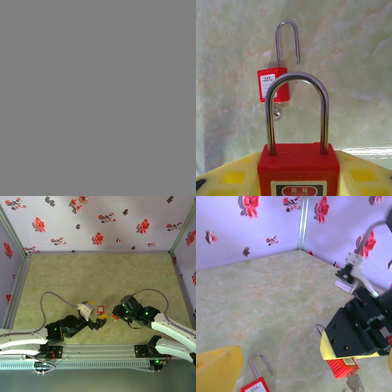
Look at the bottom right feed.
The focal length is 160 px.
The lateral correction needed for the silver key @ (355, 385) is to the right.
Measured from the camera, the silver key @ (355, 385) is 0.193 meters away.
